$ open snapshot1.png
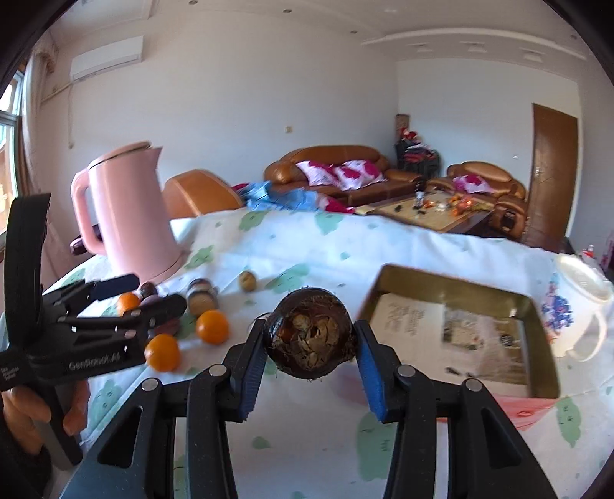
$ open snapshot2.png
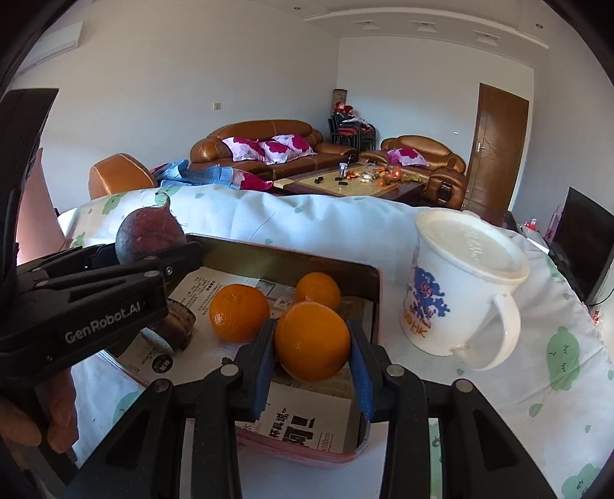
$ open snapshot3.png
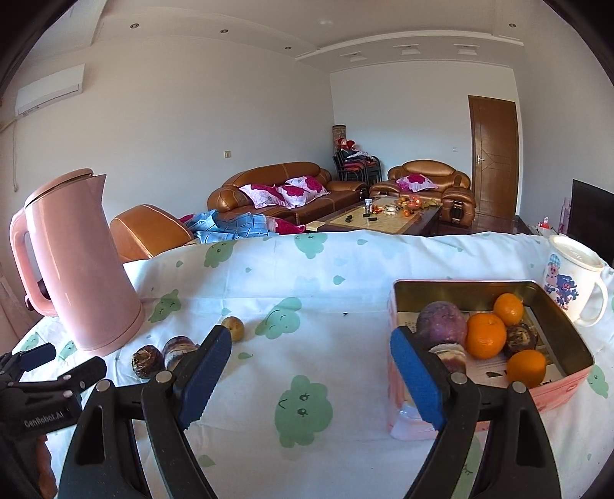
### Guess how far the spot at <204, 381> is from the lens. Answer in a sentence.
Along the camera's viewing axis, the spot at <204, 381> is 0.08 m out.

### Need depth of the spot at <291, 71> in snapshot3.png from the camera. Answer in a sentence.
The distance from the camera to the spot at <291, 71> in snapshot3.png is 2.95 m.

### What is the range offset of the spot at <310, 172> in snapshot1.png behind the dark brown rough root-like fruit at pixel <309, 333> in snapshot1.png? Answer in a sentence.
The spot at <310, 172> in snapshot1.png sits deeper in the scene than the dark brown rough root-like fruit at pixel <309, 333> in snapshot1.png, by 2.27 m.

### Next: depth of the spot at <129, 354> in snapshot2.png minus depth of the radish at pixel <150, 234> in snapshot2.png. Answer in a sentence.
Compared with the radish at pixel <150, 234> in snapshot2.png, the spot at <129, 354> in snapshot2.png is farther from the lens by 0.03 m.

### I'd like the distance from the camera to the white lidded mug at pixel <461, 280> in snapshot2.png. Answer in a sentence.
In camera coordinates, the white lidded mug at pixel <461, 280> in snapshot2.png has a depth of 0.12 m.

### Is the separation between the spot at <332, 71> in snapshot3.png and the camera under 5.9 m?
yes

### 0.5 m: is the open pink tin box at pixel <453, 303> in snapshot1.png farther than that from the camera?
no

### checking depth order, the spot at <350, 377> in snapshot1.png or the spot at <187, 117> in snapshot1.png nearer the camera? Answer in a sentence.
The spot at <350, 377> in snapshot1.png and the spot at <187, 117> in snapshot1.png differ in depth, and the closer of them is the spot at <350, 377> in snapshot1.png.

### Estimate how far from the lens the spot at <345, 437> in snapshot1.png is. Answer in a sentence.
The estimated depth of the spot at <345, 437> in snapshot1.png from the camera is 0.14 m.

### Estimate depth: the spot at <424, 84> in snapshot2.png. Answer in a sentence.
The picture puts the spot at <424, 84> in snapshot2.png at a depth of 2.72 m.

